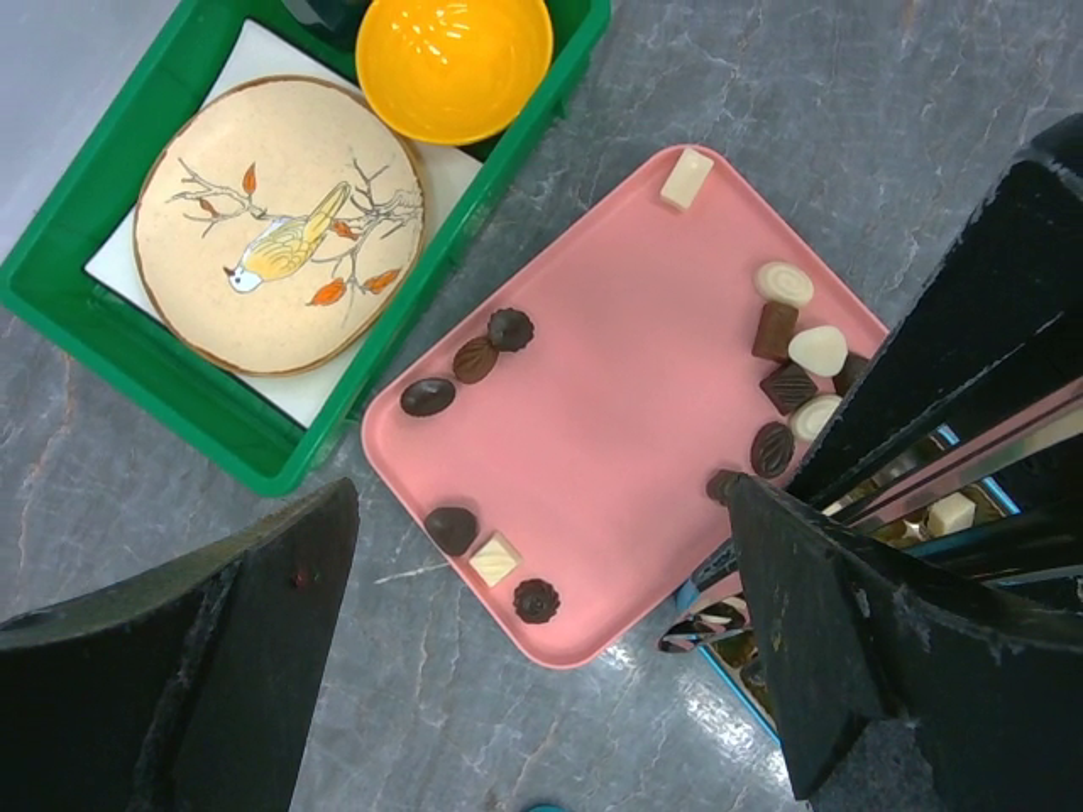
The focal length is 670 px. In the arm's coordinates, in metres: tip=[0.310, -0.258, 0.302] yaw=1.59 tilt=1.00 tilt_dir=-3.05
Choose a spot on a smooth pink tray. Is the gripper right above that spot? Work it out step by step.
Smooth pink tray: pixel (584, 449)
Going straight down, the gripper lands at: (602, 486)
Gap right in the image ≈ -0.012 m
Gap up in the image ≈ 0.024 m
Image right, in the arm's axes = (cos(yaw), sin(yaw)) = (cos(1.59), sin(1.59)) = (-0.019, 1.000)
Image up, in the arm's axes = (-sin(yaw), cos(yaw)) = (-1.000, -0.019)
Move = gap right · image right + gap up · image up = -0.012 · (-0.019, 1.000) + 0.024 · (-1.000, -0.019) = (-0.024, -0.012) m
Goal = tip + move = (0.310, -0.258) + (-0.024, -0.012) = (0.286, -0.270) m
Distance to move = √((-0.024)² + (-0.012)²) = 0.027 m
Lined up (within 0.02 m)? 0.027 ≥ 0.02, so no
